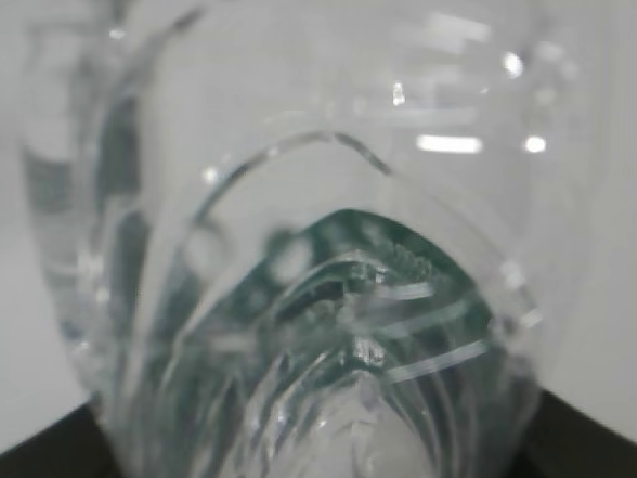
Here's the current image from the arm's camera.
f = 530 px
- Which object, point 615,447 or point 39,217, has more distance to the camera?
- Point 39,217.
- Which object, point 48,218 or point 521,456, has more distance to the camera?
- Point 48,218.
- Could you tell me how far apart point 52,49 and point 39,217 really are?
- Close to 0.093 m.
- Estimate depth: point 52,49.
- Somewhere near 0.285 m.
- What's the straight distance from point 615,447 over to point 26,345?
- Roughly 0.338 m in a straight line.
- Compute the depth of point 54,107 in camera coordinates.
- It's 0.293 m away.
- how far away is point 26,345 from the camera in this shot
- Point 26,345 sits about 0.328 m away.
